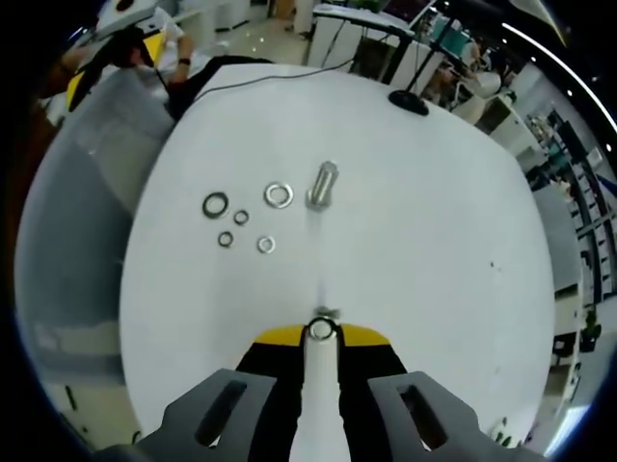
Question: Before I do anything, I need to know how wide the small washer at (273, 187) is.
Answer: 3.4 cm, roughly.

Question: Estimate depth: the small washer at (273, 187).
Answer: About 24.3 cm.

